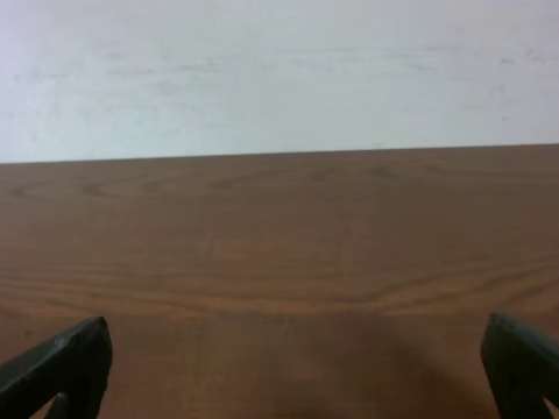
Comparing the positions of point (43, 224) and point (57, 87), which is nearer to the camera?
point (43, 224)

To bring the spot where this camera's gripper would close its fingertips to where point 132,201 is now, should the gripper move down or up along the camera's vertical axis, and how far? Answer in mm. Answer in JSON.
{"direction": "up", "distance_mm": 44}

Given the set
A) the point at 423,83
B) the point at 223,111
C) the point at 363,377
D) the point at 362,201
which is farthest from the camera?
the point at 223,111

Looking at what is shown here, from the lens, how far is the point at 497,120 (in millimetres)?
545

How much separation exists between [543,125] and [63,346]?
657 mm

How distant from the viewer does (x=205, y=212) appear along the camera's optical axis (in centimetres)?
47.3

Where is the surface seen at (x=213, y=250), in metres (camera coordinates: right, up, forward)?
(-0.069, -0.044, 0.406)

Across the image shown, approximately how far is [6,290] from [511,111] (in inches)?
26.22

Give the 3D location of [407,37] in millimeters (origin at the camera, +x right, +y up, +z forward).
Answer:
(172, 231, 498)

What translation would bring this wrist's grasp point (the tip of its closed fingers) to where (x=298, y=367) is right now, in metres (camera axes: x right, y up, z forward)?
(0.011, -0.081, 0.182)

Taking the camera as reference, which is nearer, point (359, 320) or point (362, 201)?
point (359, 320)

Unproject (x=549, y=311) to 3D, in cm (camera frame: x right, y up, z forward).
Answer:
(22.2, -8.4, 30.0)

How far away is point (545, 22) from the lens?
47.4cm

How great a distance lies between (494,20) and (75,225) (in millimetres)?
594

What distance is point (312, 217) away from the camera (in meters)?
0.45

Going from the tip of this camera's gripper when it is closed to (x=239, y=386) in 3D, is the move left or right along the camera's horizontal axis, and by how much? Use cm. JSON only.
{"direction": "left", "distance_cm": 3.1}

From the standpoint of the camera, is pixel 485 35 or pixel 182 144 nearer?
pixel 485 35

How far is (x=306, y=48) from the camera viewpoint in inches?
20.31

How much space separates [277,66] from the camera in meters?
0.53

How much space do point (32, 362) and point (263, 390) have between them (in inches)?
8.62

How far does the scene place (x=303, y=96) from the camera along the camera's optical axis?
0.55 meters

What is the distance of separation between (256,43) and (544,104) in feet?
1.38

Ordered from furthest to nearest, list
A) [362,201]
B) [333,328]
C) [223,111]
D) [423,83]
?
[223,111] → [423,83] → [362,201] → [333,328]

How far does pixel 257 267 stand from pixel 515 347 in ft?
1.01

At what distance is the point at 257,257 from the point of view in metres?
0.39

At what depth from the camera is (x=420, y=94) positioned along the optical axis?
536 mm

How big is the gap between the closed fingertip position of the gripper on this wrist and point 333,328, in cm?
22.3
